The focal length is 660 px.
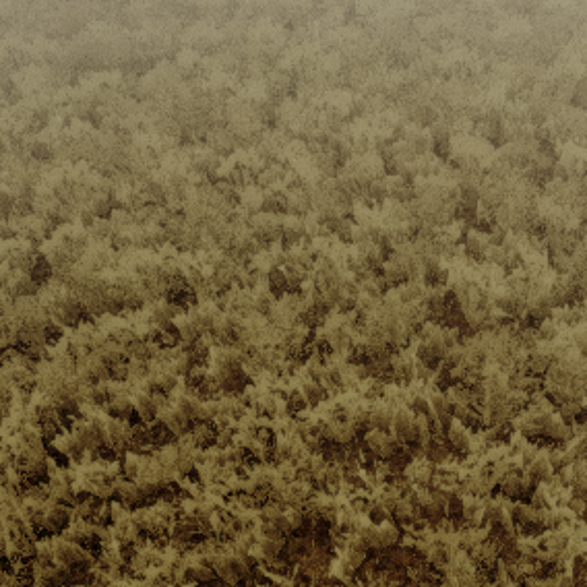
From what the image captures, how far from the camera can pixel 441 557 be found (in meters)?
3.79

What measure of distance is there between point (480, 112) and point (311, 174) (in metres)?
2.37

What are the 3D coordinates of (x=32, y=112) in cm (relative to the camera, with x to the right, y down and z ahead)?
(-344, -241, 959)

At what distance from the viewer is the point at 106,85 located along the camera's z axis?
34.3 feet

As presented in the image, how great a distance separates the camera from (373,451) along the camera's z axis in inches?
193

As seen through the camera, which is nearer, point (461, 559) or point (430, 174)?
point (461, 559)

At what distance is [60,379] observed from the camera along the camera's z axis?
17.7 feet

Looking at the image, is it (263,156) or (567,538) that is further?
(263,156)

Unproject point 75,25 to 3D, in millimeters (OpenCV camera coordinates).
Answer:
(-3670, -4595, 12291)

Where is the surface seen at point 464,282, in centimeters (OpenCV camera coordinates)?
(145, -9, 542)

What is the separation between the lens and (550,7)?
400 inches

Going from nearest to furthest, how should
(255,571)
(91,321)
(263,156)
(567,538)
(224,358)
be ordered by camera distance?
1. (567,538)
2. (255,571)
3. (224,358)
4. (91,321)
5. (263,156)

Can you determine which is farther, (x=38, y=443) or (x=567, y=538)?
(x=38, y=443)

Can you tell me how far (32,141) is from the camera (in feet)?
30.5

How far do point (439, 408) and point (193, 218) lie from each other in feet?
10.8

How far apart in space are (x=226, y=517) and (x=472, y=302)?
2.76 meters

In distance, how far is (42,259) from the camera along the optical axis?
7574mm

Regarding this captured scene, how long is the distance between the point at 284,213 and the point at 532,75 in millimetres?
4107

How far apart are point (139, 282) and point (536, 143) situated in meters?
4.42

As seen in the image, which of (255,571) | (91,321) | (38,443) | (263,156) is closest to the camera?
(255,571)

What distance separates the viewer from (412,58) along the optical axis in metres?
9.90

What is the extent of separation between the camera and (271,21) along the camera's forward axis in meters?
11.4

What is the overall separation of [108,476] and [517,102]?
6132mm
